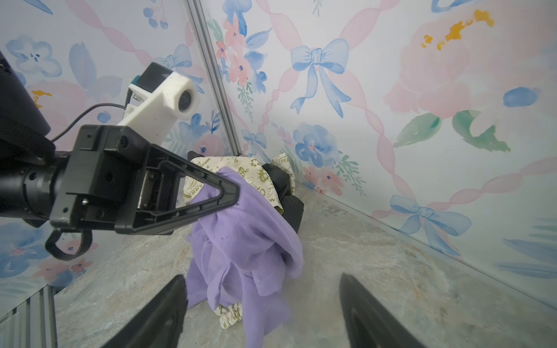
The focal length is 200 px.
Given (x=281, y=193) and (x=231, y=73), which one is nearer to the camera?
(x=281, y=193)

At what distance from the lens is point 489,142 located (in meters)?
0.313

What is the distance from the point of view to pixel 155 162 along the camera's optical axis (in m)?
0.155

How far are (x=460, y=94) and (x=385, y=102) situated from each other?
10.6cm

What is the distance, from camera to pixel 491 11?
0.250 m

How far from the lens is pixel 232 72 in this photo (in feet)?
2.149

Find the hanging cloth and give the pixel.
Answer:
(241, 241)

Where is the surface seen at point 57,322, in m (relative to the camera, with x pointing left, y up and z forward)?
(0.517, -0.352, 0.488)

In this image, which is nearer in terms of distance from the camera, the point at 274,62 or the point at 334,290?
the point at 334,290

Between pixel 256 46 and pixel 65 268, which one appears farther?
pixel 65 268

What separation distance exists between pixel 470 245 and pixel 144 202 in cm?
60.6

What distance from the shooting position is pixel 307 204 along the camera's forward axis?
61.1 cm

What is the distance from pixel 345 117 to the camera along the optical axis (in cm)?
46.1

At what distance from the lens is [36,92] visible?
0.431 meters

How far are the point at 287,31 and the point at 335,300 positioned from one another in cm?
57.3

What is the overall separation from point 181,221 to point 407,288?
489 mm

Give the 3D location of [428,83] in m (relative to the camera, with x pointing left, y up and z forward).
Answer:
(-0.278, 0.143, 0.328)

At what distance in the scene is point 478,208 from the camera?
0.370 metres
